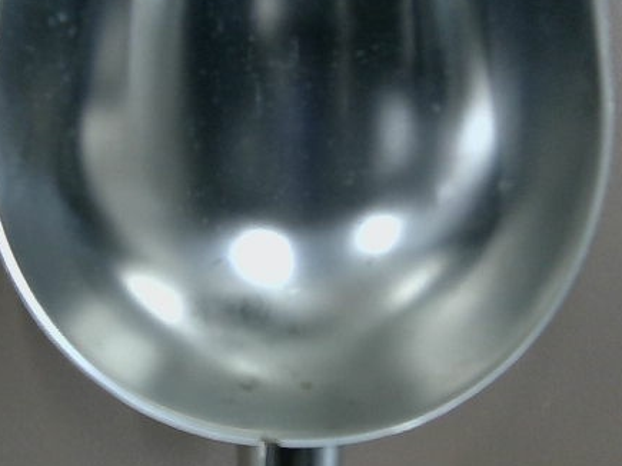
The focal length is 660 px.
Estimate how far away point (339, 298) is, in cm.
12.6
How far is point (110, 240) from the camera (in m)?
0.125
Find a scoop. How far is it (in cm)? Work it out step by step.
Position in the image: (295, 160)
Opposite edges: (7, 267), (576, 267)
Size in pixels = 576 − 7 = 569 px
True size ≈ 11.6 cm
Depth = focal length × true size ÷ size in pixels = 660 × 11.6 ÷ 569 = 13.5 cm
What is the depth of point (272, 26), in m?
0.133
